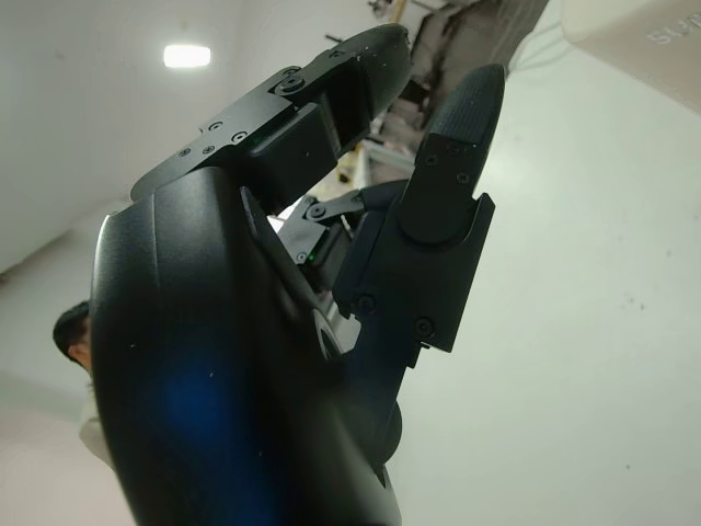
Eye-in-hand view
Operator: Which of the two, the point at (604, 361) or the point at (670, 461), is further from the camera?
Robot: The point at (604, 361)
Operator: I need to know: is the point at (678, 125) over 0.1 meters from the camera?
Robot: Yes
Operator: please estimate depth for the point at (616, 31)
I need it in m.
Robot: ~0.11 meters
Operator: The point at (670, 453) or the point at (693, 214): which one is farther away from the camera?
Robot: The point at (693, 214)
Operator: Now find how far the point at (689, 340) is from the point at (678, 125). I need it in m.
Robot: ~0.16 meters
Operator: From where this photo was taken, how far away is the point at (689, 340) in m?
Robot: ~0.19 meters
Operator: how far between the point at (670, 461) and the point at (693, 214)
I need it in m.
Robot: ~0.16 meters
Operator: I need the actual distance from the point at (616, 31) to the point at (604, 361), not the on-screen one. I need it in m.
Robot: ~0.23 meters
